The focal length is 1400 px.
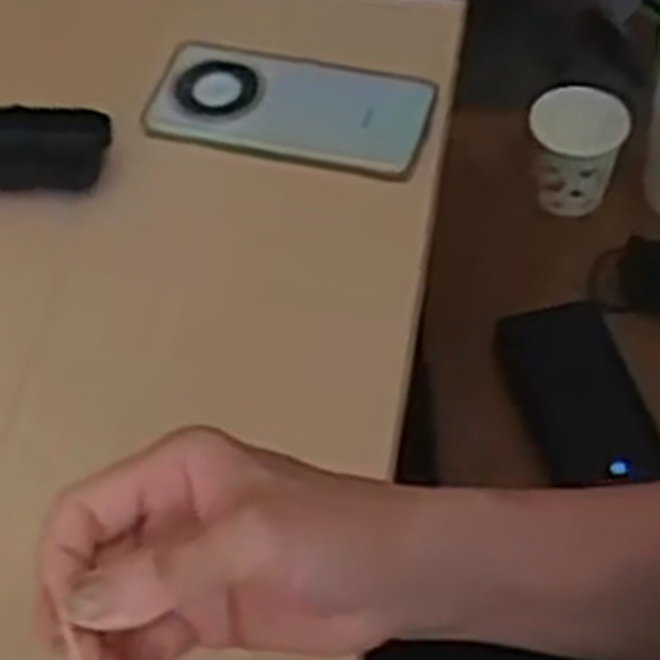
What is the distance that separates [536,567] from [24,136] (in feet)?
1.543

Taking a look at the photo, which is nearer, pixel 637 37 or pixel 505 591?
pixel 505 591

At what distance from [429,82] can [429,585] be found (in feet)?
1.515

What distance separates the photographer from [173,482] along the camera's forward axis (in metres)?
0.471

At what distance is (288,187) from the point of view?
2.859ft

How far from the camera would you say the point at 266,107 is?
0.864 meters

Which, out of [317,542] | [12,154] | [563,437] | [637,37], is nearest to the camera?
[317,542]

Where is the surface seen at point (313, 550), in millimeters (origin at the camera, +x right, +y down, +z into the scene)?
(-5, 72, 453)

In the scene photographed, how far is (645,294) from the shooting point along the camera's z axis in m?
1.043

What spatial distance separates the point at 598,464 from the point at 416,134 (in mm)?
253

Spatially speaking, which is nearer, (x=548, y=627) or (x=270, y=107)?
(x=548, y=627)

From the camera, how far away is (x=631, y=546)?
1.637 ft

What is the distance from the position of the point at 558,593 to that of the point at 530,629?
0.76 inches

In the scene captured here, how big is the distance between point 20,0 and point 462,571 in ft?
2.002

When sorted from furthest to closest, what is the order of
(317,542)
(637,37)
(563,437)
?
(637,37) > (563,437) > (317,542)

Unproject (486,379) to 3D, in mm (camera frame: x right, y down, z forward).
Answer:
(109, 35, 980)

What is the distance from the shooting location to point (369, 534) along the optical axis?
1.525ft

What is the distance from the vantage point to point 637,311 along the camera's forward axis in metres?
1.040

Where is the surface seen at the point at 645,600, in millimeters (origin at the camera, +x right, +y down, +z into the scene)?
(114, 98, 499)

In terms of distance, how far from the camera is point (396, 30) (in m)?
0.905

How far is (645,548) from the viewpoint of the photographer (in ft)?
1.636

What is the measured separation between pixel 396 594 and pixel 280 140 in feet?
1.424
